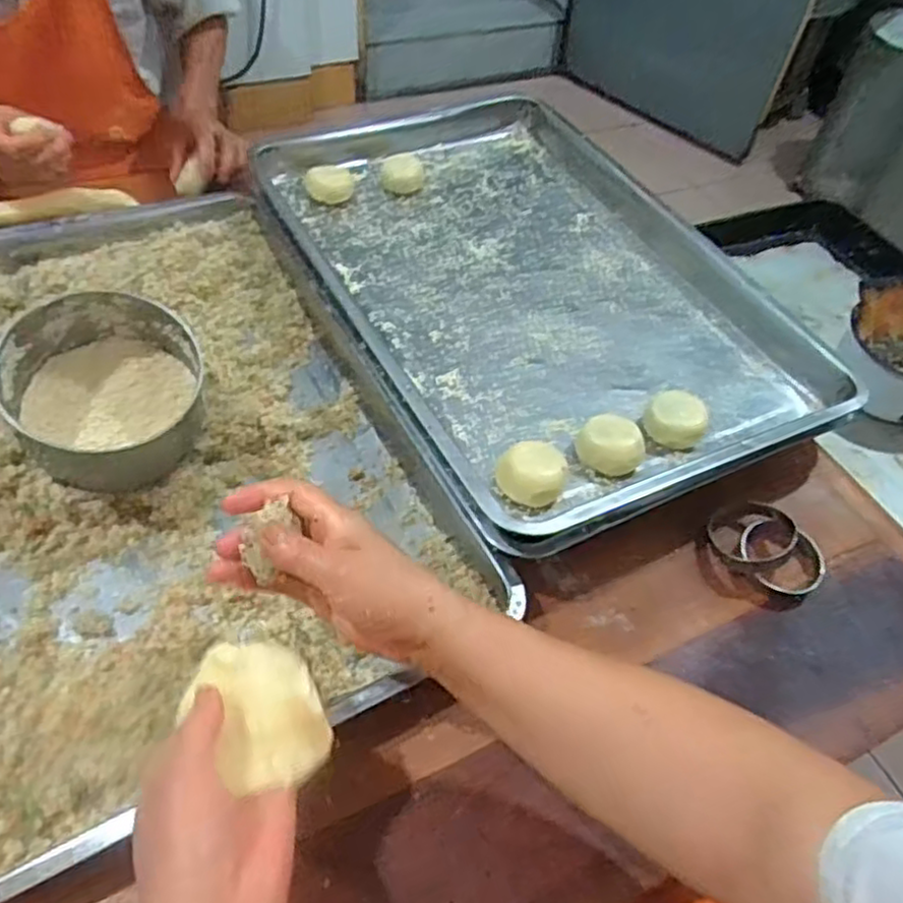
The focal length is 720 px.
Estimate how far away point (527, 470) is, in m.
0.542
